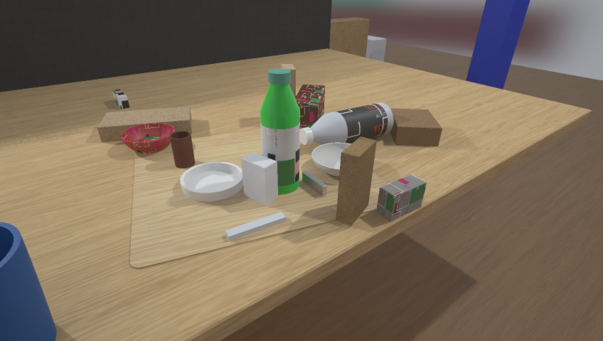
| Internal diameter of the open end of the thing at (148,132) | 8.9 centimeters |
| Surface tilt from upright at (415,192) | 0° |
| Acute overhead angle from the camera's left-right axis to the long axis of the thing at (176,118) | 16° |
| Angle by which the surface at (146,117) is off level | 0° |
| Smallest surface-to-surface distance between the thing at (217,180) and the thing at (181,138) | 2.8 centimeters |
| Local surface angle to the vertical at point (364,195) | 0° |
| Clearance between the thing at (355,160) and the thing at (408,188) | 1.5 centimeters |
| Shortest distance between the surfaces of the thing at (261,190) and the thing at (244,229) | 3.0 centimeters |
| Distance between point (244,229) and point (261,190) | 6.9 centimeters |
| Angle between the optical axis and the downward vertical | 60° |
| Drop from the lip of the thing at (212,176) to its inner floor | 1.3 centimeters |
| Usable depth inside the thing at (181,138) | 4.8 centimeters |
